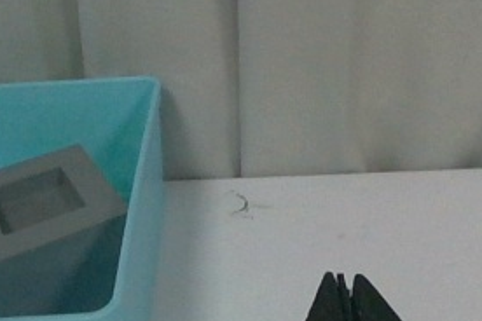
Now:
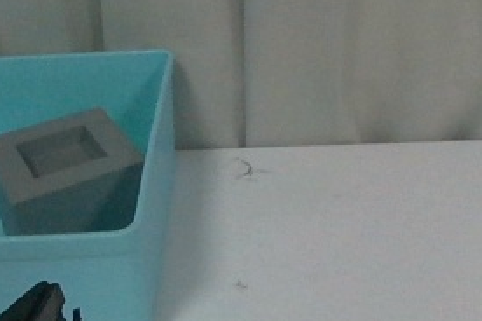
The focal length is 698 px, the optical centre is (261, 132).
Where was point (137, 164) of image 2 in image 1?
[118, 217]
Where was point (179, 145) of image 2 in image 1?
[167, 178]
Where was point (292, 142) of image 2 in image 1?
[292, 171]
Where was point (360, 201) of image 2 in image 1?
[367, 241]
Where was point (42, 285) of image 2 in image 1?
on the gripper
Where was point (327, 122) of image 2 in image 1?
[330, 151]
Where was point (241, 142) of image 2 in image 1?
[236, 172]
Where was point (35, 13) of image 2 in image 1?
[7, 37]
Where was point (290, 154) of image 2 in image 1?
[290, 185]
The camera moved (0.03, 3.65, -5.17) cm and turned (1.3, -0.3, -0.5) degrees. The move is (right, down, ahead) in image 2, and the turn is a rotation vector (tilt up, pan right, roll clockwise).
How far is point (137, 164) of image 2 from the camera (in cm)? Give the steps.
Match in image 1: (118, 217)
Lens distortion: small
Corrected for the turn = (118, 217) rotated by (-1.3, 0.3, 0.5) degrees = (121, 232)
Parallax in y = 232 - 164 = 68 px
Pixels from centre = 232 - 132 = 100 px
Depth = (focal length × move down - pixels from centre × move ahead) / parallax = (698 × 3.65 - 100 × (-5.17)) / 68 = (2547.7 - (-517)) / 68 = 3064.7 / 68 = 45.1 cm
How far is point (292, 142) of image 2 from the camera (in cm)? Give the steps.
Match in image 1: (292, 171)
Lens distortion: small
Corrected for the turn = (292, 171) rotated by (-1.3, 0.3, 0.5) degrees = (295, 187)
Parallax in y = 187 - 142 = 45 px
Pixels from centre = 187 - 132 = 55 px
Depth = (focal length × move down - pixels from centre × move ahead) / parallax = (698 × 3.65 - 55 × (-5.17)) / 45 = (2547.7 - (-284.35)) / 45 = 2832.05 / 45 = 62.9 cm
